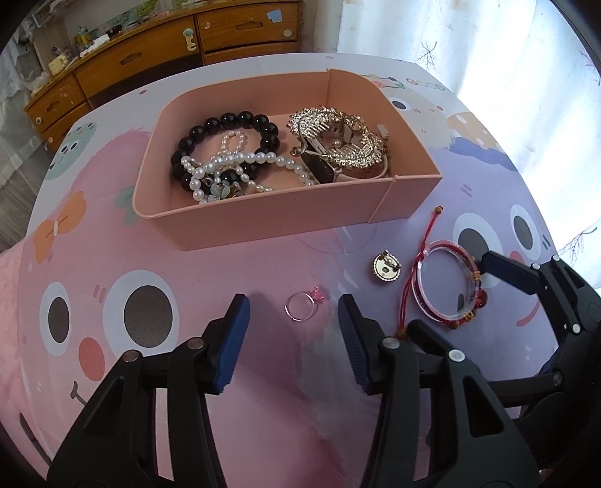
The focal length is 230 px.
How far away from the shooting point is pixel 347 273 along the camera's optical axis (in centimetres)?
13.8

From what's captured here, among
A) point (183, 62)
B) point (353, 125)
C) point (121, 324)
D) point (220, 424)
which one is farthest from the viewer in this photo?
point (183, 62)

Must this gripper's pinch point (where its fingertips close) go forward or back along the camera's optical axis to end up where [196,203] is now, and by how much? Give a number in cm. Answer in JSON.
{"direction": "forward", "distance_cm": 2.4}

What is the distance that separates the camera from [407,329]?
0.117 meters

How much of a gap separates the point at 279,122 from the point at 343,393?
21.6 cm

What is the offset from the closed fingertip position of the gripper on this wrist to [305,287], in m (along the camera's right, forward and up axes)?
(0.006, 0.003, 0.004)

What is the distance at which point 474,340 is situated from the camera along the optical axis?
0.379 feet

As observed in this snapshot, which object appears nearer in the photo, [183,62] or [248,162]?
[248,162]

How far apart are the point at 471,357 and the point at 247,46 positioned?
918mm

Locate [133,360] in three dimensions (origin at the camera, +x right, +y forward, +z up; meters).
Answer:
(-0.059, 0.060, -0.046)

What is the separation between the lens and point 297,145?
181 mm

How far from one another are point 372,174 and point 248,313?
4.59 inches

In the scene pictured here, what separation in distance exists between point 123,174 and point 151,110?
0.353 ft

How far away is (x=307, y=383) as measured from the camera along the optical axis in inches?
4.30

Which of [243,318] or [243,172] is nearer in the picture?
[243,318]

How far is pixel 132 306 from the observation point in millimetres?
123

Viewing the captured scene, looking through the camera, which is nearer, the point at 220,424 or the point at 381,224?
the point at 220,424

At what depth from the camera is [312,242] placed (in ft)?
0.480

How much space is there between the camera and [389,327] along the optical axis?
4.85 inches

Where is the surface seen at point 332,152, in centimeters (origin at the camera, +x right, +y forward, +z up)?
(2.5, 14.4, 5.4)

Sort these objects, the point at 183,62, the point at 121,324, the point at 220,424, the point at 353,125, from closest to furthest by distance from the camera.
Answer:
the point at 220,424, the point at 121,324, the point at 353,125, the point at 183,62

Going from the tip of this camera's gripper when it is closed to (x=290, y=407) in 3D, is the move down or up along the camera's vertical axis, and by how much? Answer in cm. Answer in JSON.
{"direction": "down", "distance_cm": 6.2}

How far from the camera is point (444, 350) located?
0.272 feet

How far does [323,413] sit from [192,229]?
0.128 m

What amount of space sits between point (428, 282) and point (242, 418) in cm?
14.5

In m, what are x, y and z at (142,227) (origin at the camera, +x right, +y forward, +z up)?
(-0.115, 0.148, 0.006)

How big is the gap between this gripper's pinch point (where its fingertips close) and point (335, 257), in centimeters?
3.6
